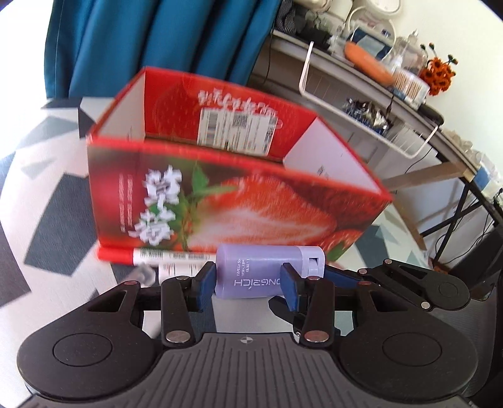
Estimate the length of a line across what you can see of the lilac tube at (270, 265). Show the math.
True size: about 3.6 cm
Opposite edges: (270, 245), (270, 296)
Size in the image = 296 - 245 = 51 px
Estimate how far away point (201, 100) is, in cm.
32.3
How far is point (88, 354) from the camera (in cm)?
4.4
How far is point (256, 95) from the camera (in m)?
0.336
